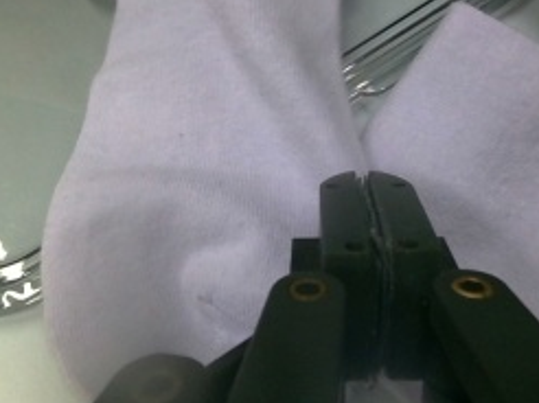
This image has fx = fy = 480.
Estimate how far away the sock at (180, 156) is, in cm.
11.5
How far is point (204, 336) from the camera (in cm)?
9.3
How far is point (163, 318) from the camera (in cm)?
9.4
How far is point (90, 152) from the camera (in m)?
0.11
